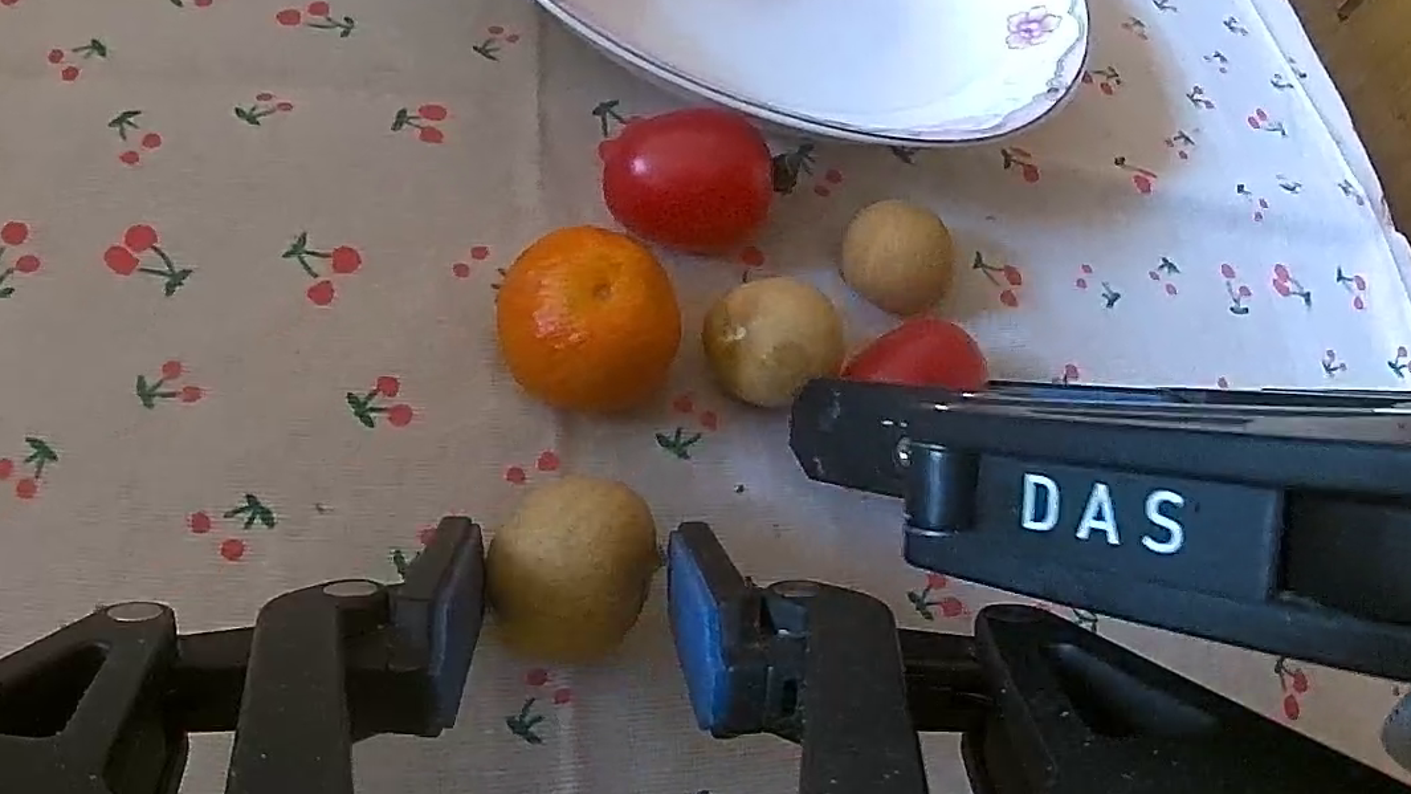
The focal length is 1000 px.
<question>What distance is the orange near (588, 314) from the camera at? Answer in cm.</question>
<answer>17.3 cm</answer>
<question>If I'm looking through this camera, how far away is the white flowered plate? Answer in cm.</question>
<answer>26.9 cm</answer>
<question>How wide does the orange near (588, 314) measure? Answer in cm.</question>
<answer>3.3 cm</answer>
